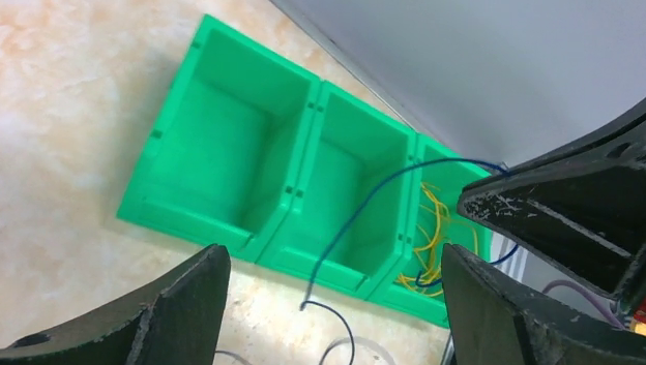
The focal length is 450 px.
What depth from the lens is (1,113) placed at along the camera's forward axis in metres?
0.36

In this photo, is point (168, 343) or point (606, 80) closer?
point (168, 343)

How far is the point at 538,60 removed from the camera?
0.52 m

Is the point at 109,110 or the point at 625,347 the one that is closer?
the point at 625,347

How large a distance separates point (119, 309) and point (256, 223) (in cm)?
30.8

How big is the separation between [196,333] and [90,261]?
0.29 metres

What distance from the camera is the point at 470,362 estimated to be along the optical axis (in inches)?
4.46

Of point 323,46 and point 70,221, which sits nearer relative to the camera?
point 70,221

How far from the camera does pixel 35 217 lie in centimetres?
34.9

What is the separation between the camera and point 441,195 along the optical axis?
1.856 ft

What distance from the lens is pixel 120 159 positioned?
39.4 cm

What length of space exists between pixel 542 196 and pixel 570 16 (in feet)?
1.22

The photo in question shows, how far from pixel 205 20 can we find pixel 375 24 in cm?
26.5

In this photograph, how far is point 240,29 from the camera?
500 mm

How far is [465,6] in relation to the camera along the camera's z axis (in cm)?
51.2

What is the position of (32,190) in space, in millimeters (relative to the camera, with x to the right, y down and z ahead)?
(-227, 7, 353)

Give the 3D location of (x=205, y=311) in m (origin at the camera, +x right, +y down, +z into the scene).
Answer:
(-0.032, 0.035, 0.120)
